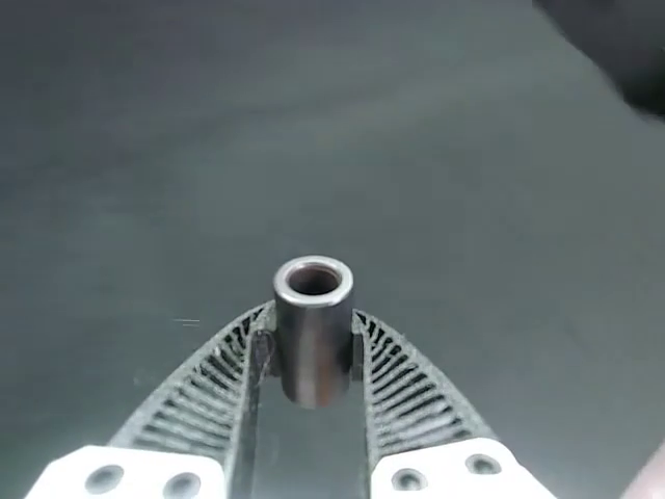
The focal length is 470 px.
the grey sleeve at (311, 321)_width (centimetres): 2
